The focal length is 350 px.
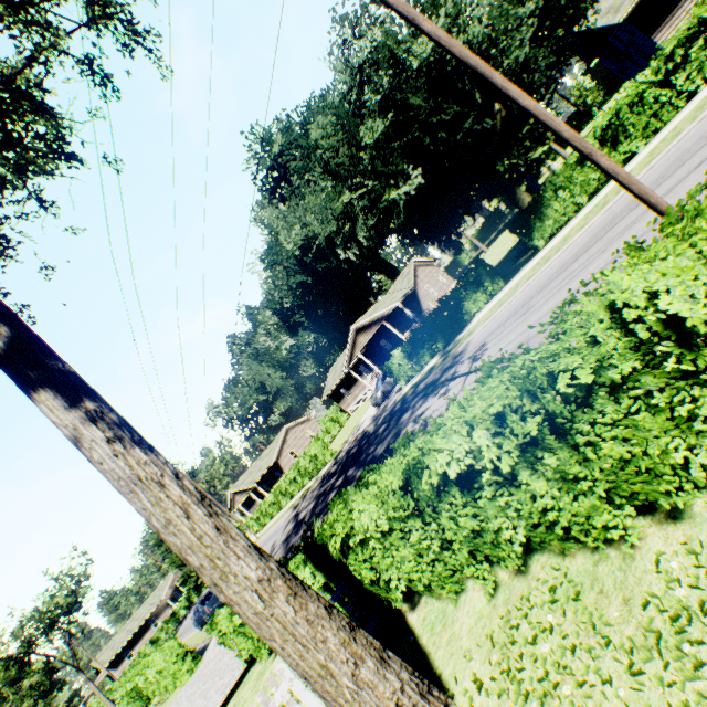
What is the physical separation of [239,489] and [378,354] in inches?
1112

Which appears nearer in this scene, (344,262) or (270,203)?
(344,262)

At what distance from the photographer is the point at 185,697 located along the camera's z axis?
50.0 ft

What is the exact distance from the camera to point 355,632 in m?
4.04

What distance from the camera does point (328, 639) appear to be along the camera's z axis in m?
3.85

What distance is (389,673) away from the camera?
3.89 metres

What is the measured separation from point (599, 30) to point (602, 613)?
3342 centimetres

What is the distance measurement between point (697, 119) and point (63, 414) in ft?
58.7

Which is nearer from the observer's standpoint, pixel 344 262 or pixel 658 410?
pixel 658 410

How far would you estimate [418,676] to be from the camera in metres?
4.07

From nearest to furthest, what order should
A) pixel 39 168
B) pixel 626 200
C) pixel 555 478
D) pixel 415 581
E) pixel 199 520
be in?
pixel 555 478 → pixel 199 520 → pixel 415 581 → pixel 626 200 → pixel 39 168

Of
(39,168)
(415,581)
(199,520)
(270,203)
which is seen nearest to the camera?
(199,520)

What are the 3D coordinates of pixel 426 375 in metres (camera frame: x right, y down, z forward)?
(4.25, 1.25, 20.44)

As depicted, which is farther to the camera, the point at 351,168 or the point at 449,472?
the point at 351,168

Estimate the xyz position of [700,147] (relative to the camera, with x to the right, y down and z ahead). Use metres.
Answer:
(9.44, -5.60, 9.60)

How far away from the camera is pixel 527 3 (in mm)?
14367

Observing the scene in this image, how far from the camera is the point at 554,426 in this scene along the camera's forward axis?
362cm

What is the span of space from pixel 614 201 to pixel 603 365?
13.6 metres

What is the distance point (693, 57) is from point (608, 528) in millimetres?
18493

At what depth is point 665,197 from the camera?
9.27 meters

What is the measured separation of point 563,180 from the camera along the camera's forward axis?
1628cm

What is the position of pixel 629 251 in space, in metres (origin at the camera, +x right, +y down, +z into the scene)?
(2.72, -1.01, 3.49)

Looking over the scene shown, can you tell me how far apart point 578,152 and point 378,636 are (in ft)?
27.9
